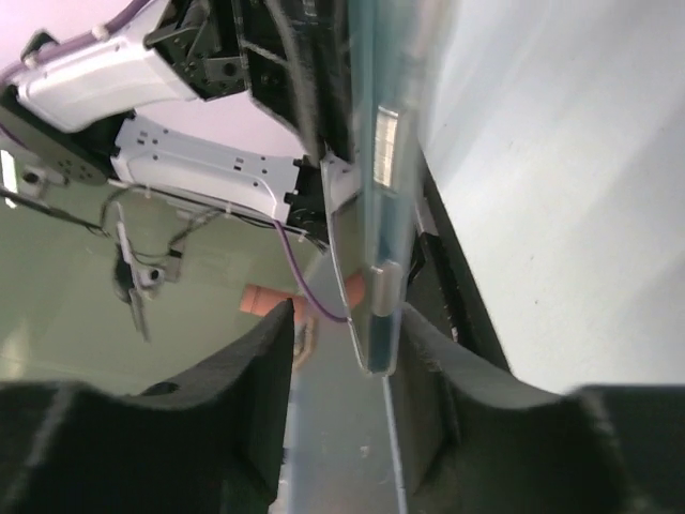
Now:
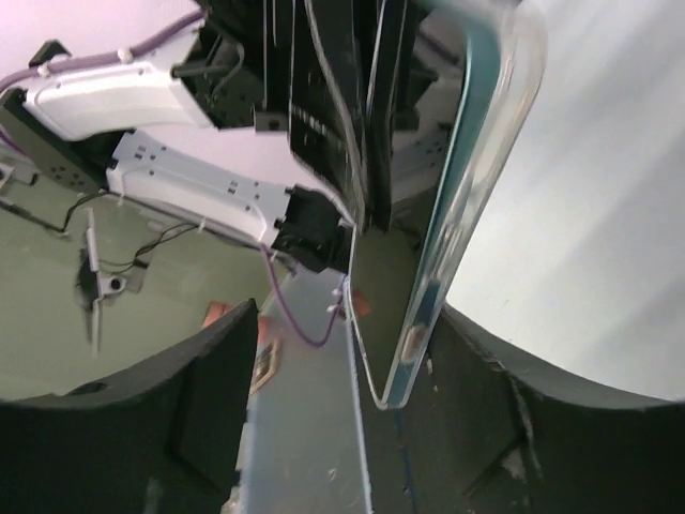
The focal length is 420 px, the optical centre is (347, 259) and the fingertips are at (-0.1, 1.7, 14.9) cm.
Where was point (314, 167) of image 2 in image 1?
[272, 108]
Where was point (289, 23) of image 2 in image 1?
out of view
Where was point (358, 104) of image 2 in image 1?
[298, 15]
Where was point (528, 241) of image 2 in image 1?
[553, 186]
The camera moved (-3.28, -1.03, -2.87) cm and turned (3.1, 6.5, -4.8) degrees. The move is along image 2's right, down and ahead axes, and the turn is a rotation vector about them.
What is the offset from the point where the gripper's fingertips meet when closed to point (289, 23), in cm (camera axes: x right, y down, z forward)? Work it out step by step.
In image 1: out of view, so can't triangulate
Depth by eye ≈ 18.5 cm
Right of the camera = (x - centre x) × depth / focal length = (289 - 347) × 18.5 / 420 = -2.6 cm
Down from the camera = (y - centre y) × depth / focal length = (23 - 259) × 18.5 / 420 = -10.4 cm
Offset = (right, down, depth) - fingertips = (-2.6, -10.4, 18.5) - (-0.1, 1.7, 14.9) = (-2.5, -12.1, 3.6) cm
Would the fingertips close on that exact spot? no
